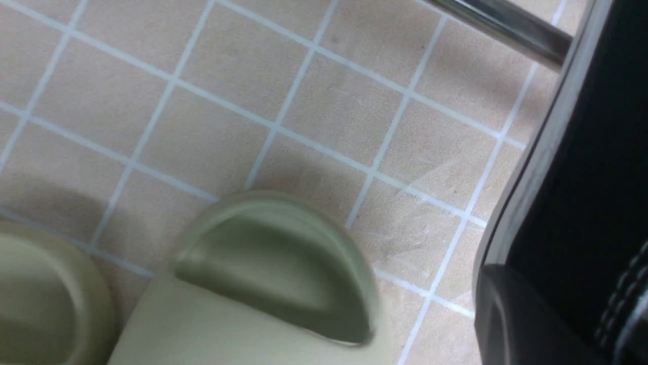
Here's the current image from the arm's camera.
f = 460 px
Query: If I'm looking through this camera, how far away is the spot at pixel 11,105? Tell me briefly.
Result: I'd estimate 19.4 cm.
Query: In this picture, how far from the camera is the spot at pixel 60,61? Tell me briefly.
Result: 19.6 cm.
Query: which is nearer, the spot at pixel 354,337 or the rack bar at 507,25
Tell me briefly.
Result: The rack bar at 507,25 is closer.
